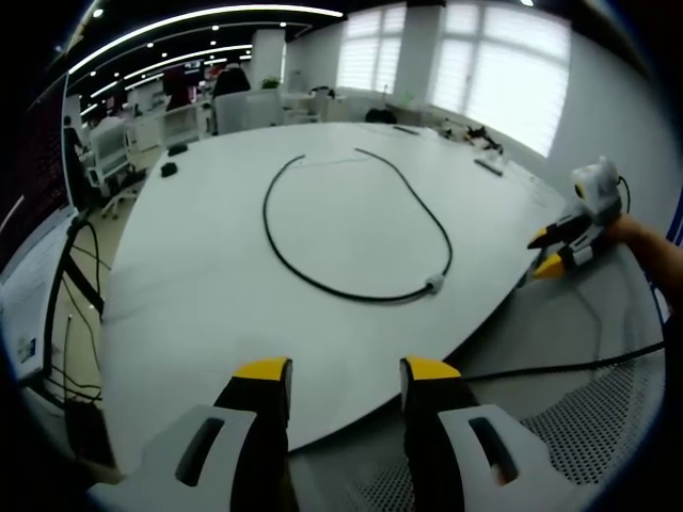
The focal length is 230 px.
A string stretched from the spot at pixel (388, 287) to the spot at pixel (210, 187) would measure 48.4 cm.
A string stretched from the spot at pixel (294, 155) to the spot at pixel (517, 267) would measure 69.3 cm.
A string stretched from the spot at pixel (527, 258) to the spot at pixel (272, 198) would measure 60.9 cm.
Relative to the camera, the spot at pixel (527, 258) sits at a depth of 41.8 cm.
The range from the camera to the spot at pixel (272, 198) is 45.1 cm.
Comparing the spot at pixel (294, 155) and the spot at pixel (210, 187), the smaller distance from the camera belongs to the spot at pixel (210, 187).
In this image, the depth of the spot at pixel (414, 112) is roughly 205.8 cm.
